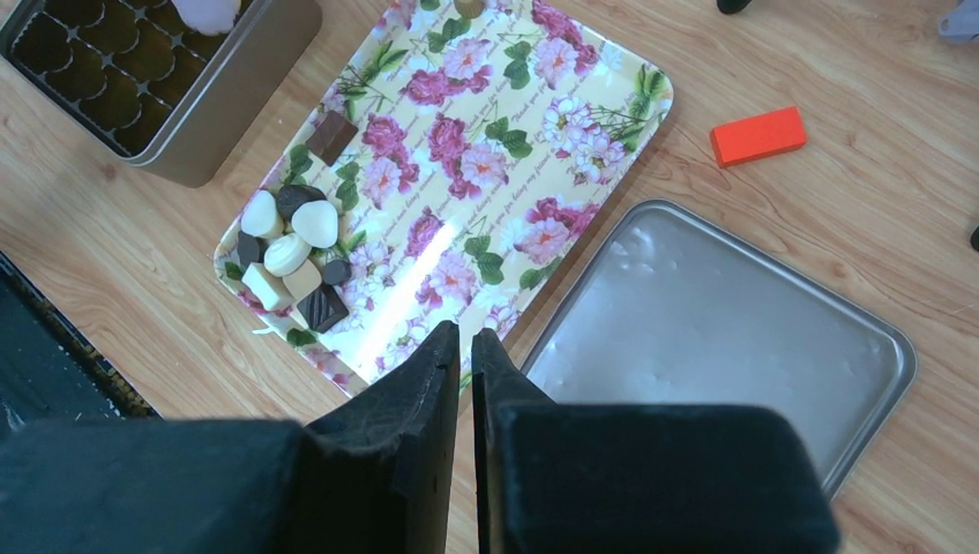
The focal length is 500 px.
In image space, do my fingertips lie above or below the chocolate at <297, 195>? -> below
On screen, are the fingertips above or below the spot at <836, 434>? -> above
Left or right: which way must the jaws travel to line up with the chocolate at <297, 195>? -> left
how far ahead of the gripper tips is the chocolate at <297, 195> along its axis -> approximately 189 mm
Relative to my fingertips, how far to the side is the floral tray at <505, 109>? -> right by 19 mm
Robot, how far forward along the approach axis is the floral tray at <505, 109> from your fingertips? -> approximately 231 mm
